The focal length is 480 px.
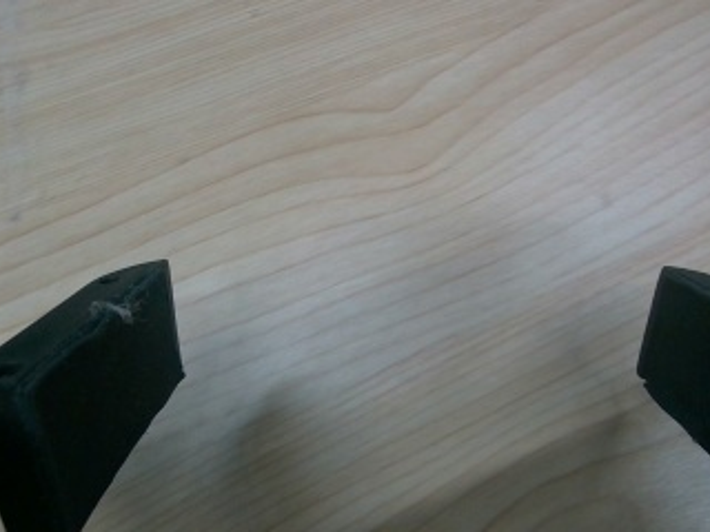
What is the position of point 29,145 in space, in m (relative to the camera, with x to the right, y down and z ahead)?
(-0.111, -0.041, 0.165)

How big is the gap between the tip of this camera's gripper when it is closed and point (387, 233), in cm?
2.2

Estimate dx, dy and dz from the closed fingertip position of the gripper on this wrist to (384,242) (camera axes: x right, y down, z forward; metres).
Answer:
(-0.004, -0.014, 0.014)

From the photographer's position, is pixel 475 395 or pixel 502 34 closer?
pixel 475 395

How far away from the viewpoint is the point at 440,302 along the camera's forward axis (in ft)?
0.384

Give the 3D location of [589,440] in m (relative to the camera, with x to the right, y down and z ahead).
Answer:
(0.048, 0.036, 0.098)

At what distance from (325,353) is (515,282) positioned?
4.9cm

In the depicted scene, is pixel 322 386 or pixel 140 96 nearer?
pixel 322 386

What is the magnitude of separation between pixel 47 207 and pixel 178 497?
100mm

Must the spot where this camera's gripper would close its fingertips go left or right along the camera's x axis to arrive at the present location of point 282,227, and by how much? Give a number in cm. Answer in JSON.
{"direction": "left", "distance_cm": 3.2}

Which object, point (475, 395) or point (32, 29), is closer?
point (475, 395)

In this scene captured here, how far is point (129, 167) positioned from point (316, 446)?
106 millimetres

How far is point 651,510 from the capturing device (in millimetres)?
91

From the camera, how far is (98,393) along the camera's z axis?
2.64 inches

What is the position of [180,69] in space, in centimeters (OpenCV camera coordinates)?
(-6.2, -7.0, 17.2)

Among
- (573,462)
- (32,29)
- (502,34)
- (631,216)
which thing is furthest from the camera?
(32,29)

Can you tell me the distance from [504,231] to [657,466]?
0.061 m

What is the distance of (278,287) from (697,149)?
0.117m

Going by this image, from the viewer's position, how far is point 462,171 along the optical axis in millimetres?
134

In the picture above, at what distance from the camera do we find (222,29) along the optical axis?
0.588ft

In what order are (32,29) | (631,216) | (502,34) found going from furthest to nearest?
(32,29) → (502,34) → (631,216)

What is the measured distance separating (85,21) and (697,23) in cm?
22.2

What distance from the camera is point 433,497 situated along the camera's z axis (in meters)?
0.098

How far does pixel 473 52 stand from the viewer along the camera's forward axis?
0.154m

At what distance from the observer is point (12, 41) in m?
0.196

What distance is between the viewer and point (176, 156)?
152 millimetres

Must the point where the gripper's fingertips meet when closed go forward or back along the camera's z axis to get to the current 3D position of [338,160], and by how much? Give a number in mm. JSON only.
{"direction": "forward", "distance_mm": 29}
